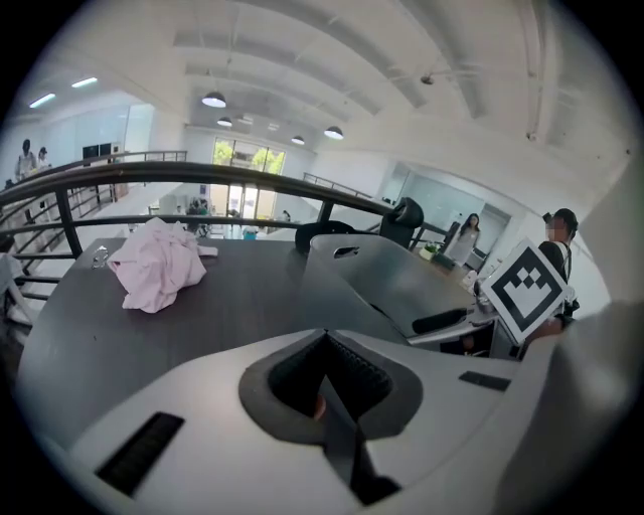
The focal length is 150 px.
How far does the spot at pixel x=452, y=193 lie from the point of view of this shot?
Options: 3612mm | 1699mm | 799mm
3612mm
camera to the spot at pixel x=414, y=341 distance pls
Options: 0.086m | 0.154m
0.154m
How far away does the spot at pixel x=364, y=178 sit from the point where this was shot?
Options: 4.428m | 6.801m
4.428m
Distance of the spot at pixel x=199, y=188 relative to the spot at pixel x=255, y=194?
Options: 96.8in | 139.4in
96.8in
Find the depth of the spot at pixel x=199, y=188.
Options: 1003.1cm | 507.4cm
507.4cm
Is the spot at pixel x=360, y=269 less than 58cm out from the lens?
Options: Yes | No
Yes
